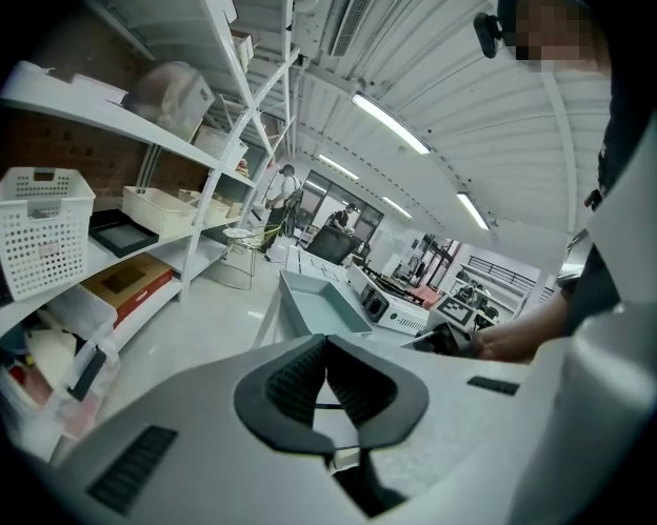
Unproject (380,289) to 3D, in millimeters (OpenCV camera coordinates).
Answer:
(160, 85, 473)

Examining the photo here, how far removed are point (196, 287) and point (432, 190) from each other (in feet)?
14.955

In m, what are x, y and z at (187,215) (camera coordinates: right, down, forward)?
(-0.666, -0.225, 0.591)

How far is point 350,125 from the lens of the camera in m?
2.441

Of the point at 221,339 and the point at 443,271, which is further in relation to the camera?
the point at 443,271

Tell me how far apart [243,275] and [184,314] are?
937 millimetres

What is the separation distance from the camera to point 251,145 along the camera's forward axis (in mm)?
1491

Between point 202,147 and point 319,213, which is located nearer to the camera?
point 202,147

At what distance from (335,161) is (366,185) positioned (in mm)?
1250

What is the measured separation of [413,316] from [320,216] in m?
4.739

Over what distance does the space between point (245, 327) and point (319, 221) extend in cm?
417.6

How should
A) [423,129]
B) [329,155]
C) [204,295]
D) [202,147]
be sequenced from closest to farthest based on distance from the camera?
[202,147] → [204,295] → [423,129] → [329,155]

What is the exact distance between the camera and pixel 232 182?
1581 millimetres

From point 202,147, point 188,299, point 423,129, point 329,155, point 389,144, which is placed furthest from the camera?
point 329,155

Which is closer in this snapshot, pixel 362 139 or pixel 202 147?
pixel 202 147

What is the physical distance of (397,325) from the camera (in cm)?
41.3

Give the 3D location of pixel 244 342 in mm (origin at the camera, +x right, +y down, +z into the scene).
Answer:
(-604, 583, 1005)

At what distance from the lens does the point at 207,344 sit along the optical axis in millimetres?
812

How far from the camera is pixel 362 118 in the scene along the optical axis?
2098 millimetres

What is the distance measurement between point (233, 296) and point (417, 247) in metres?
4.915

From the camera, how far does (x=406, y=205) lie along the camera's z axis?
4502 mm

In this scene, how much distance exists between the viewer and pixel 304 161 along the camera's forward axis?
176.20 inches

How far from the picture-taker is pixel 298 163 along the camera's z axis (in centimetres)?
447.9
